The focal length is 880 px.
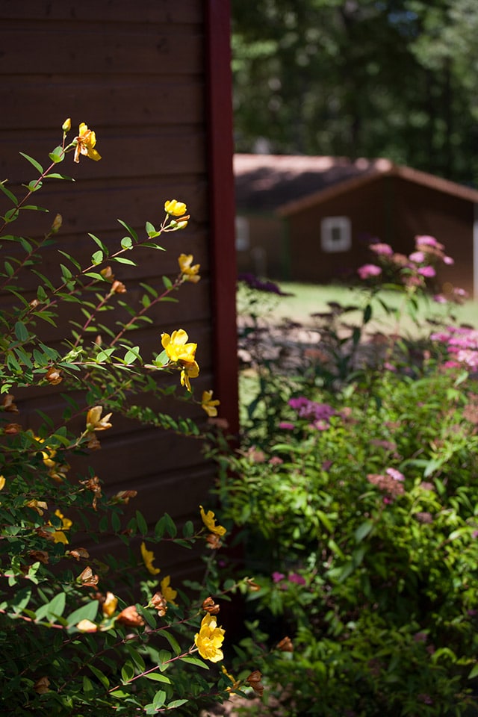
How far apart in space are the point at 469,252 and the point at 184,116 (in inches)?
772

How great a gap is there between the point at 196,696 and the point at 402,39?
1012 inches

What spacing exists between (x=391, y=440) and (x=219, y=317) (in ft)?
2.36

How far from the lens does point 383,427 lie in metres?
3.07

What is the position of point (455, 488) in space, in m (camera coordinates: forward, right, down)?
(3.00, 0.74, 0.44)

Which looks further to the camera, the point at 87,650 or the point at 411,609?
the point at 411,609

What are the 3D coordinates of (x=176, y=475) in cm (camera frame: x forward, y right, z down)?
(310, -22, 41)

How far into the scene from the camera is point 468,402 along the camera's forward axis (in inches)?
117

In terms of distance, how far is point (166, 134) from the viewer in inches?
115

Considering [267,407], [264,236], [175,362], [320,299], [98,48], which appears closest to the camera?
[175,362]

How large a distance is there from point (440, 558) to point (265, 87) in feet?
92.9

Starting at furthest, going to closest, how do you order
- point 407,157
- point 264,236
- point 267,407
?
point 407,157
point 264,236
point 267,407

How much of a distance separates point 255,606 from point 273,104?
29.6m

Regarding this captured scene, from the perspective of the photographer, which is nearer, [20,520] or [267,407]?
[20,520]

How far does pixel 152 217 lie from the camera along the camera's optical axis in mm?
2889

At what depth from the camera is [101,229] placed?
9.16 feet

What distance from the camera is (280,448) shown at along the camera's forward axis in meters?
2.96

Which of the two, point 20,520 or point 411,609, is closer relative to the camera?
point 20,520

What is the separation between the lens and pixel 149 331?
116 inches

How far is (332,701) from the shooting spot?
273cm

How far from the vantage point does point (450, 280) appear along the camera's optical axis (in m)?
21.6

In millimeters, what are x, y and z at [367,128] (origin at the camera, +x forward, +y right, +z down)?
(32594, 4764, -8493)

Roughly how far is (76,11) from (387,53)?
24.3m
